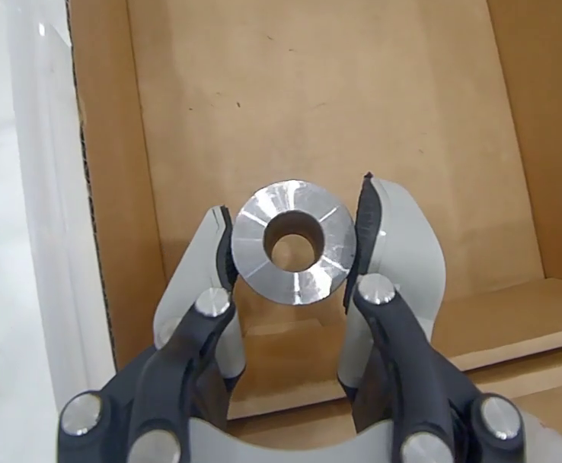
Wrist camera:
Looking at this photo, what's the depth of pixel [91, 145]? It's roughly 125 mm from the lens.
Please tell me the depth of pixel [146, 124] as seen from the camera. I'd say 187 mm.
Work out which of pixel [317, 210] and pixel [175, 123] is closer to the camera. Pixel [317, 210] sits closer.
Range to pixel [228, 160]? It's 188 mm away.
I want to know how far pixel [456, 84] is from the camera. It's 189 mm away.
How far is pixel [193, 346] from me, looking through this camera? Somewhere near 81 mm.
Find the distance between pixel [146, 124] and pixel [228, 160]. Close to 46 mm.
